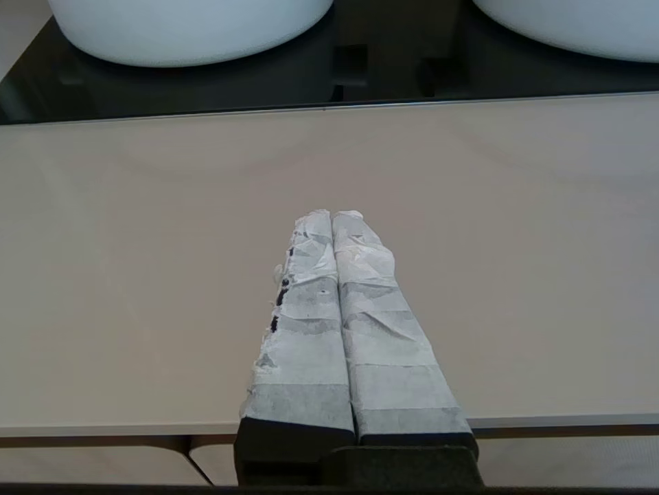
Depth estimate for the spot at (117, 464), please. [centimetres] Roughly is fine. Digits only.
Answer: 25
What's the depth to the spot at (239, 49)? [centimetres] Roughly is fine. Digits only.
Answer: 44
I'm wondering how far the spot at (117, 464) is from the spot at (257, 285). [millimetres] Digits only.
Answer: 133
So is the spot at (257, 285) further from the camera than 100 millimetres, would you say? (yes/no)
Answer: yes
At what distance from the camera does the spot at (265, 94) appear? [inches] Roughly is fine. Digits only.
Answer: 16
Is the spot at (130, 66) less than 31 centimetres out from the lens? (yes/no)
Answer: no
